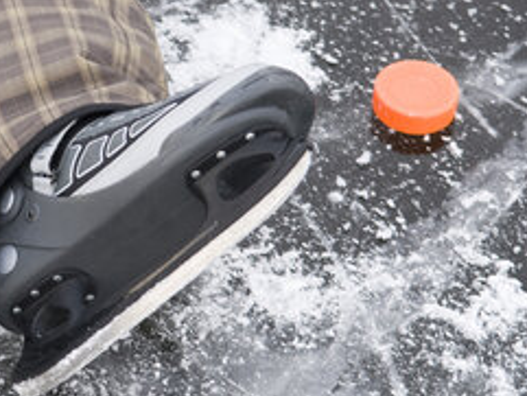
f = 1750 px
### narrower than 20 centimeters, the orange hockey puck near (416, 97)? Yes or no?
yes

